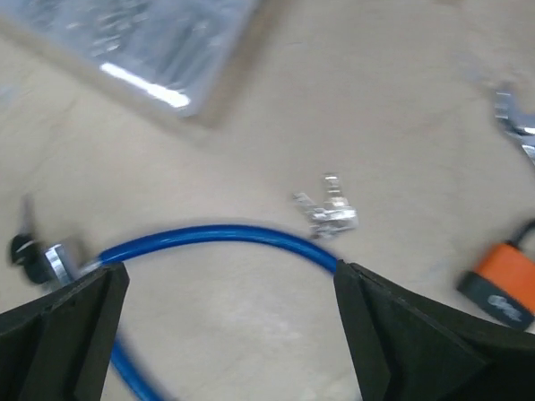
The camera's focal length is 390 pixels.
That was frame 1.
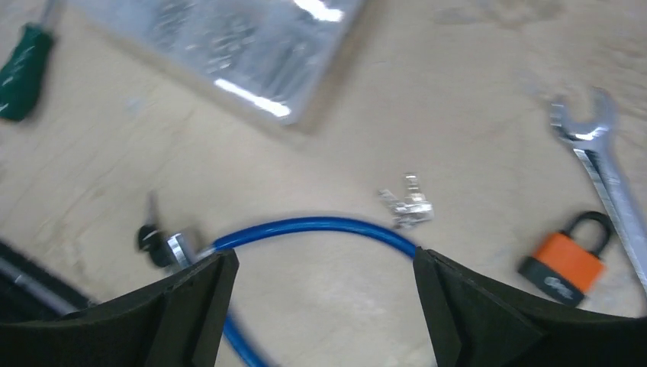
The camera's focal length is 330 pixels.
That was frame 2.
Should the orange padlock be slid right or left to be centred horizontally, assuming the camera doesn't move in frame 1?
left
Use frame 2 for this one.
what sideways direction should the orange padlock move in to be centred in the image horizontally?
left
